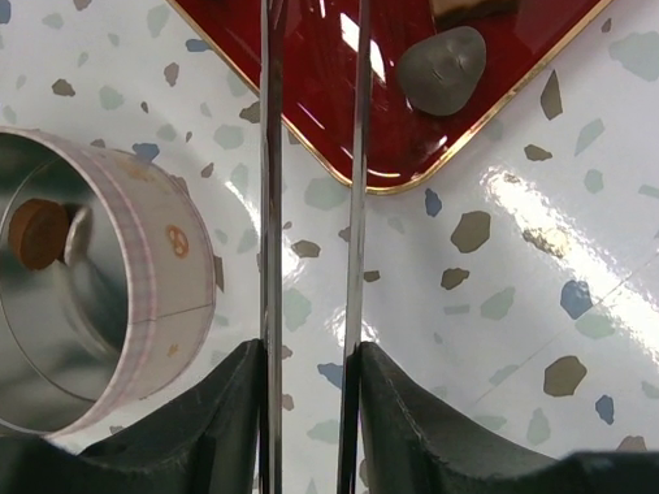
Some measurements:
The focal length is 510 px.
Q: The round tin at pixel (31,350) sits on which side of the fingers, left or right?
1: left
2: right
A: 1
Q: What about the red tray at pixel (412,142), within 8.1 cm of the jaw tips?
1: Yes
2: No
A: 2
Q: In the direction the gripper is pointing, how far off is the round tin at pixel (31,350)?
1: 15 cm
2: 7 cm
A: 2
